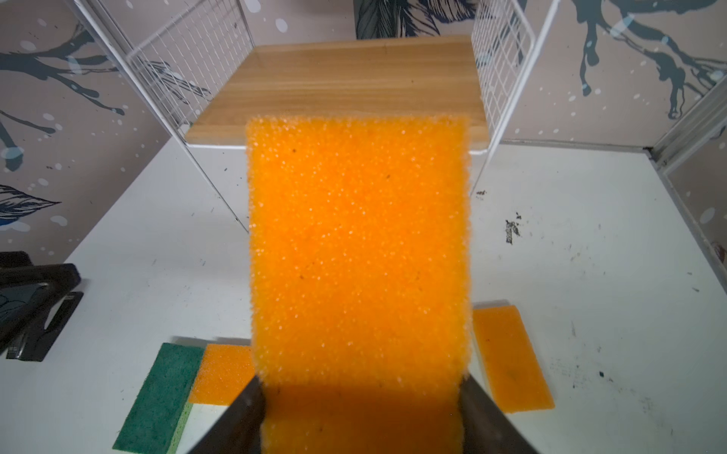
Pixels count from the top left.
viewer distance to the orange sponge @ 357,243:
7.7 centimeters
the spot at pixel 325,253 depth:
7.7 centimeters
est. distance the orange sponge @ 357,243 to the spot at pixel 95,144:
80.5 centimeters
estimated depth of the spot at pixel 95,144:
57.8 centimeters
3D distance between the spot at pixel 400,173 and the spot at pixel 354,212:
1.8 centimeters
